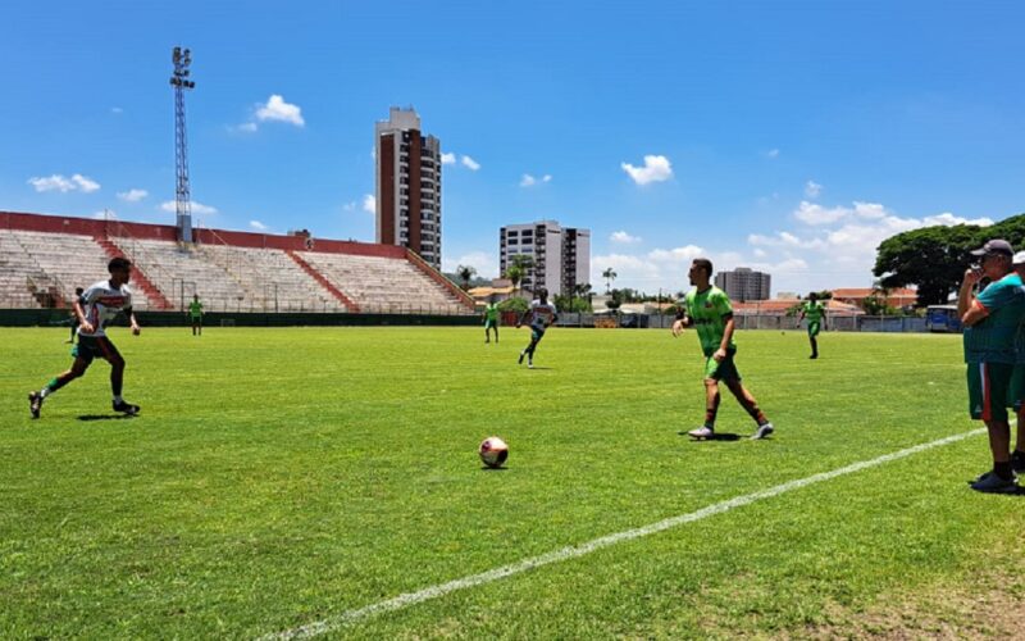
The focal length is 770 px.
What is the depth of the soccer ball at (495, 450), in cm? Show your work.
Opposite edges: (493, 436), (493, 468)
Physical size: about 28.6 cm
Size in pixels = 468 - 436 = 32 px
Depth = focal length * physical size / size in pixels = 770 * 28.6 / 32 = 688.2 cm
